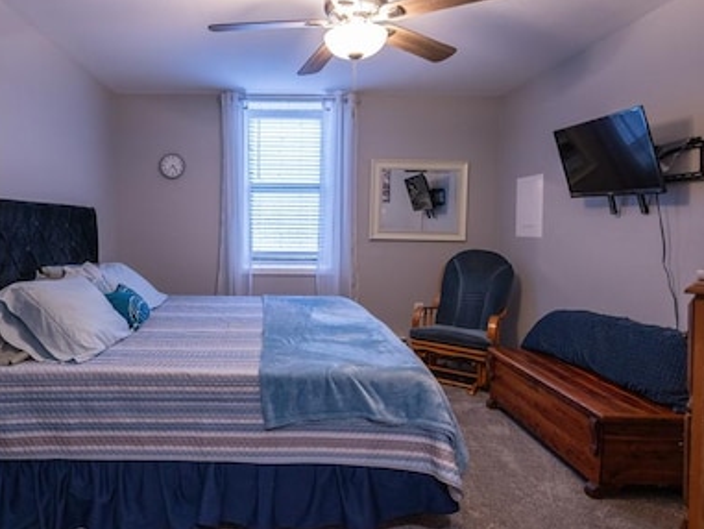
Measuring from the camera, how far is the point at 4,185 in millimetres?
2200

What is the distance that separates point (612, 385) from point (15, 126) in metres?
3.50

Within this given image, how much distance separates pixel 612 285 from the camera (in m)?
3.19

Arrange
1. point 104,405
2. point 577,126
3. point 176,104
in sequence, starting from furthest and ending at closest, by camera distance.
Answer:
point 176,104 → point 577,126 → point 104,405

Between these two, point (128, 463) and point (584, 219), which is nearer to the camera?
point (128, 463)

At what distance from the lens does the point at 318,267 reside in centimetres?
432

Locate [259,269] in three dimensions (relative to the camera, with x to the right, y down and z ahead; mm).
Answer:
(-895, 39, 4305)

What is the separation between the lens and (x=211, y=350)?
2016 millimetres

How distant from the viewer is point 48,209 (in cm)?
257

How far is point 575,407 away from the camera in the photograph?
2534mm

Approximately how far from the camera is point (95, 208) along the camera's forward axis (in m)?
3.49

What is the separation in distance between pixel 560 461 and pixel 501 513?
2.18ft

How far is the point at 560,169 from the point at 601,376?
5.09 ft

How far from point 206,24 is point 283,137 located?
169 centimetres

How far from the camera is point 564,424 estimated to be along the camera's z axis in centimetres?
264

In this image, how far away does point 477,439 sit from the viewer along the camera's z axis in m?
2.93

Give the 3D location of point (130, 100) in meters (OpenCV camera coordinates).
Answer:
(-2.05, -1.51, 3.94)

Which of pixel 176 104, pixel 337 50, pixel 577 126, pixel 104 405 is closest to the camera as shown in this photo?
pixel 104 405

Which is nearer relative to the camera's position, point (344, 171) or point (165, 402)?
point (165, 402)

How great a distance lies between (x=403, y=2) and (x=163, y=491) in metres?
2.18

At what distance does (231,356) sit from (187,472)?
472mm

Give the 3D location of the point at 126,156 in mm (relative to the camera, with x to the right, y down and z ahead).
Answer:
(-2097, -1002, 3982)

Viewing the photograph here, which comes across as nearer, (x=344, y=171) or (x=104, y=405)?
(x=104, y=405)
